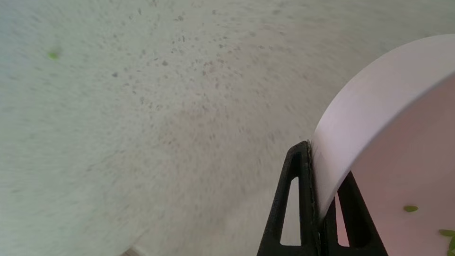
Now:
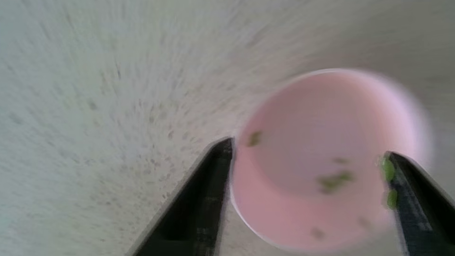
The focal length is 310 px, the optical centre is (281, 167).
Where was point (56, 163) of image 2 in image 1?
[136, 107]
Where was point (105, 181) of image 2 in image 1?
[168, 124]
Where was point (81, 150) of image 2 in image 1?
[154, 98]
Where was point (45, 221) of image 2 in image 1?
[125, 156]
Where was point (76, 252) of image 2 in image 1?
[144, 185]
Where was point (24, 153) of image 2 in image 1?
[116, 100]
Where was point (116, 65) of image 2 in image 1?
[181, 30]
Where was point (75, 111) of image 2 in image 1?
[152, 66]
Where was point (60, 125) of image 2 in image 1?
[142, 77]
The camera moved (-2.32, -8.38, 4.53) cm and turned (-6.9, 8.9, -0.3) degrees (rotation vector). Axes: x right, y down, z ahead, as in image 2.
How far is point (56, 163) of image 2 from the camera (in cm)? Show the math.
In image 1: (136, 107)
Lens distortion: small
Without the rotation = (136, 107) rotated by (6.9, -8.9, 0.3) degrees = (66, 58)
Disparity in y = 58 - 163 = -105 px
Pixels from centre = 58 - 167 = -109 px
Depth = (focal length * move down - pixels from centre * move ahead) / disparity = (310 * (-8.38) - (-109) * 4.53) / (-105) = (-2597.8 - (-493.77)) / (-105) = -2104.03 / (-105) = 20.0 cm
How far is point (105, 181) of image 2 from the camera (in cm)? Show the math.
In image 1: (168, 124)
Lens distortion: small
Without the rotation = (168, 124) rotated by (6.9, -8.9, 0.3) degrees = (106, 79)
Disparity in y = 79 - 181 = -102 px
Pixels from centre = 79 - 167 = -88 px
Depth = (focal length * move down - pixels from centre * move ahead) / disparity = (310 * (-8.38) - (-88) * 4.53) / (-102) = (-2597.8 - (-398.64)) / (-102) = -2199.16 / (-102) = 21.6 cm
